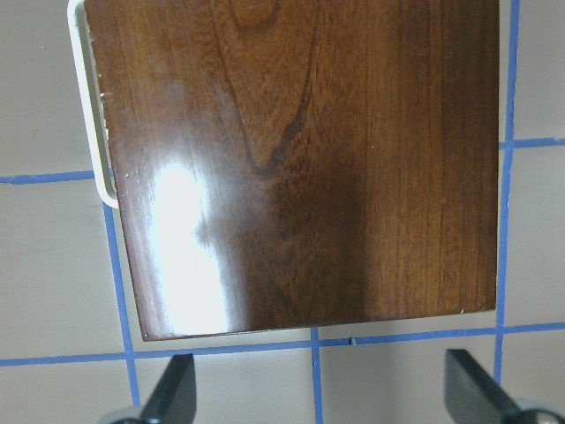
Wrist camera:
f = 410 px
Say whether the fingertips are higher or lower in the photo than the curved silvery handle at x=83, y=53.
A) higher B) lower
B
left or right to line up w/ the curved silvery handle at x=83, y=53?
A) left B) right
A
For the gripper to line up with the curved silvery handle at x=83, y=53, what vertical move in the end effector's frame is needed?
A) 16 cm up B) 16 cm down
A
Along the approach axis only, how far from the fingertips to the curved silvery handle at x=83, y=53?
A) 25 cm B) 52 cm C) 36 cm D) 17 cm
D
